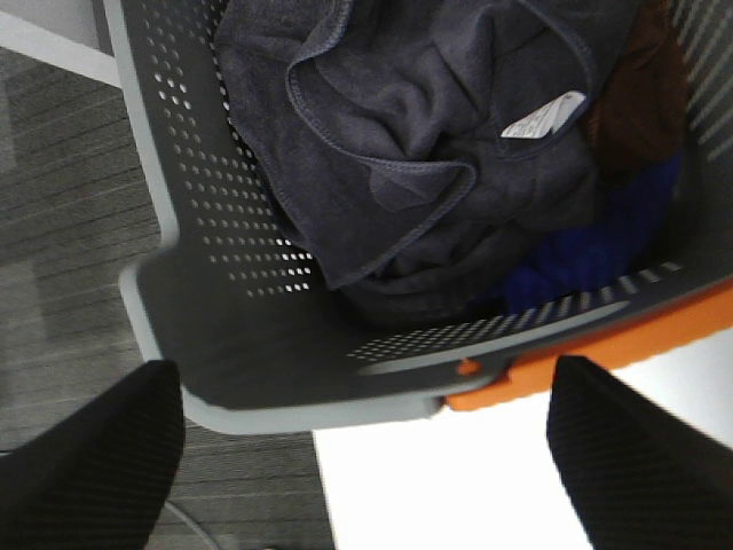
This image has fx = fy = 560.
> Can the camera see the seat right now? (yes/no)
No
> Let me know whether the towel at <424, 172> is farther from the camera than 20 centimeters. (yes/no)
Yes
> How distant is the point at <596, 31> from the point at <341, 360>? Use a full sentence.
The distance from the point at <341, 360> to the point at <596, 31> is 20.1 centimeters.
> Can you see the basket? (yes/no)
Yes
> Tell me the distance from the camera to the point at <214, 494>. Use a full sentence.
The image puts the point at <214, 494> at a depth of 135.6 centimeters.
